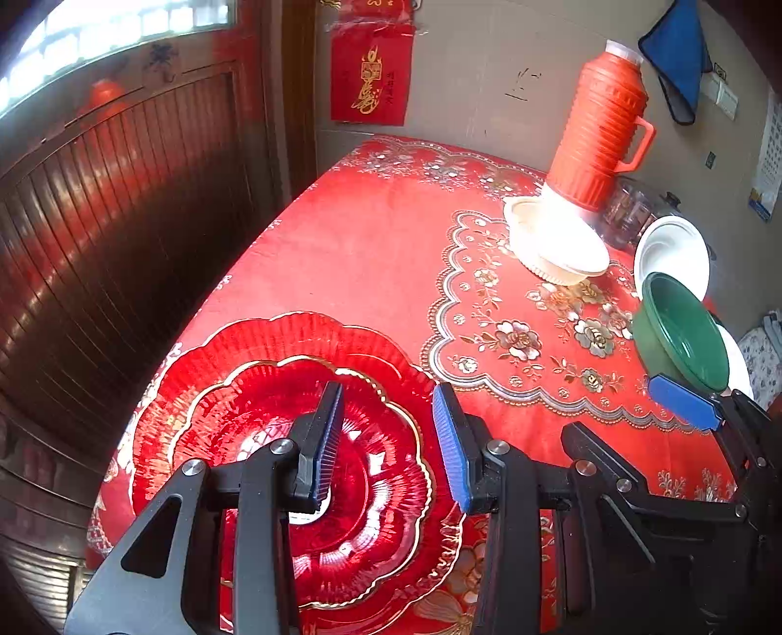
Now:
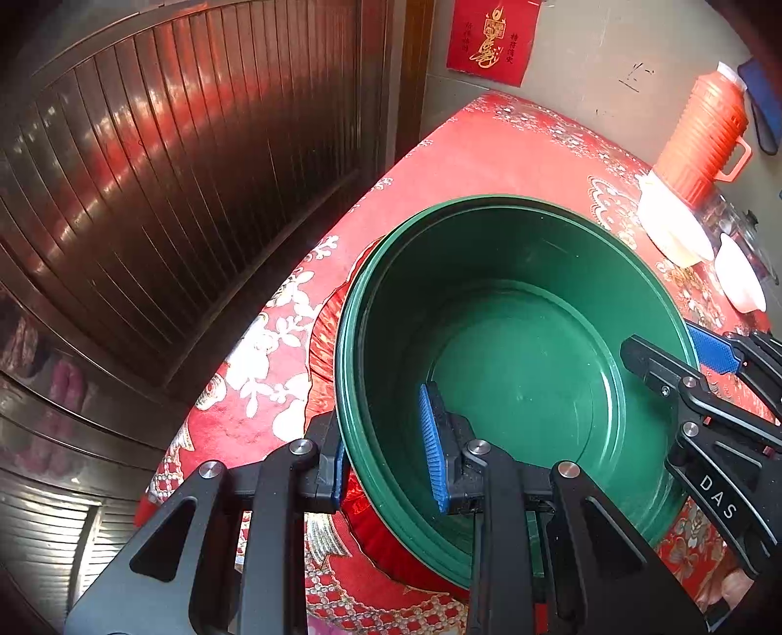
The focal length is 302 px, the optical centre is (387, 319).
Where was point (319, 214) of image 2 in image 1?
hidden
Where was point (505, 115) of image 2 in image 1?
[375, 164]
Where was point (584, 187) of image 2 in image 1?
[446, 228]
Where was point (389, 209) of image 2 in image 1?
[224, 309]
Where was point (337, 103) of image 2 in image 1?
[223, 183]
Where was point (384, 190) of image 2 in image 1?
[224, 289]
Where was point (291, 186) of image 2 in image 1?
[189, 272]
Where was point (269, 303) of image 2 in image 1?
[139, 404]
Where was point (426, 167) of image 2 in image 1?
[266, 254]
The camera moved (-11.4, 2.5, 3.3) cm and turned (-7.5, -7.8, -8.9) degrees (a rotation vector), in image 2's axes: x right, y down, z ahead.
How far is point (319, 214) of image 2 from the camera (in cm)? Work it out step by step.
In image 1: hidden, so can't triangulate
Depth by eye ≈ 57.2 cm
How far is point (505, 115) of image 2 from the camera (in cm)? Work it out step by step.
In image 1: (375, 164)
Lens distortion: too large to triangulate
Depth by eye ≈ 39.9 cm
